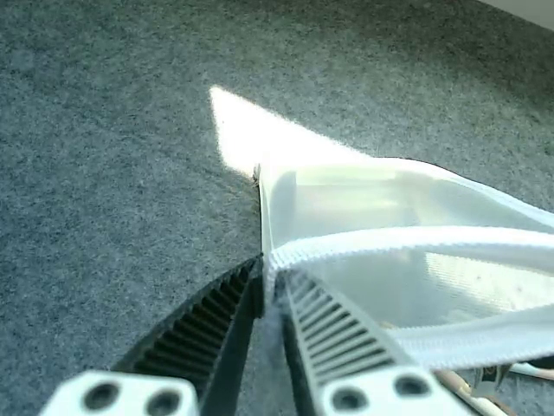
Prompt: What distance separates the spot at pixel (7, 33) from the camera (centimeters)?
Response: The spot at pixel (7, 33) lies at roughly 34.0 centimeters from the camera.

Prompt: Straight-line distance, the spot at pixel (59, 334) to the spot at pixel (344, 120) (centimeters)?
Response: distance from the spot at pixel (59, 334) to the spot at pixel (344, 120) is roughly 26.5 centimeters

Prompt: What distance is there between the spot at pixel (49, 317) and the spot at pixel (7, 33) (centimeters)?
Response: Between the spot at pixel (49, 317) and the spot at pixel (7, 33), the distance is 25.3 centimeters.

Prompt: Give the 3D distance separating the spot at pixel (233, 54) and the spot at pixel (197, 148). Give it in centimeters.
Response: A string stretched from the spot at pixel (233, 54) to the spot at pixel (197, 148) would measure 10.0 centimeters.

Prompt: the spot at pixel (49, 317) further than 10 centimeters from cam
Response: Yes

